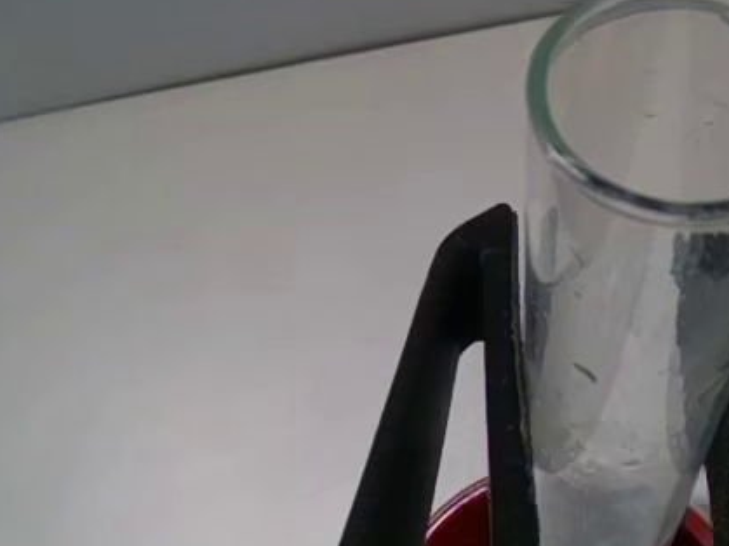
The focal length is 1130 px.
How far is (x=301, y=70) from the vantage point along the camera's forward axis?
0.400 metres

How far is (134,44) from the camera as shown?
0.387 meters

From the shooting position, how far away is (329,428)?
36.0 cm

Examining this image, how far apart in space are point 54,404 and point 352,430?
115 millimetres

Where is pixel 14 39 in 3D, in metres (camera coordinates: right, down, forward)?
(-0.112, -0.076, 0.385)

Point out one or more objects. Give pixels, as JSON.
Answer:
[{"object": "emptied test tube", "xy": [648, 367]}]

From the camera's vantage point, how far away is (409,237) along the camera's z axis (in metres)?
0.366

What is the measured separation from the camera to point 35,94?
0.428 m

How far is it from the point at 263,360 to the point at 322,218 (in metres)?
0.051

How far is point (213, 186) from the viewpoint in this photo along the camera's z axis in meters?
0.403

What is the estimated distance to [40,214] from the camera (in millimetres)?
433

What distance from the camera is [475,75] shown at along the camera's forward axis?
0.371m

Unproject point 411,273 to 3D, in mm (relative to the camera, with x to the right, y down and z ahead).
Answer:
(16, 0, 362)
